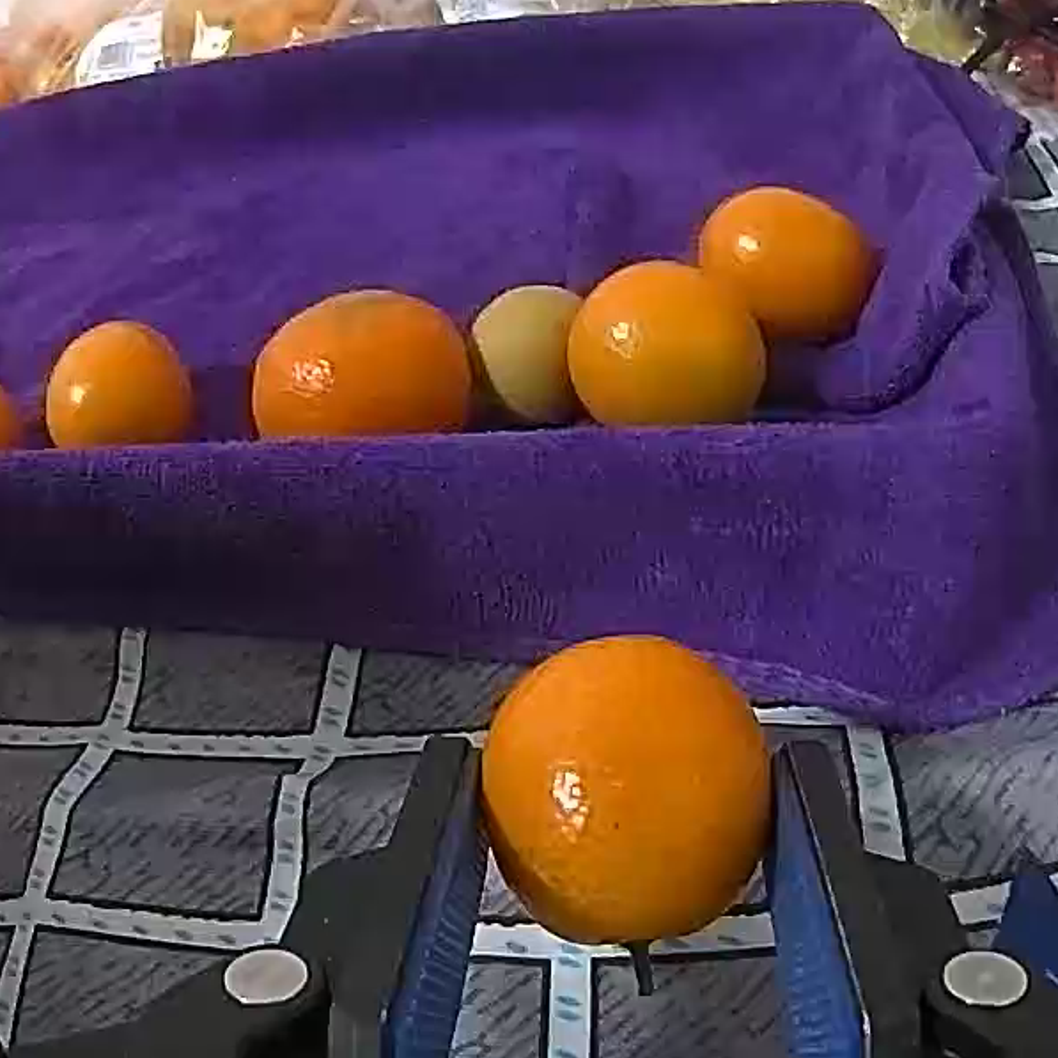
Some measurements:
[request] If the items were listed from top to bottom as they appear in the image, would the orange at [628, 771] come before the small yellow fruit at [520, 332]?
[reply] no
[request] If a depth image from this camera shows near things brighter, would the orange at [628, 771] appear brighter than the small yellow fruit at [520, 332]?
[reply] yes
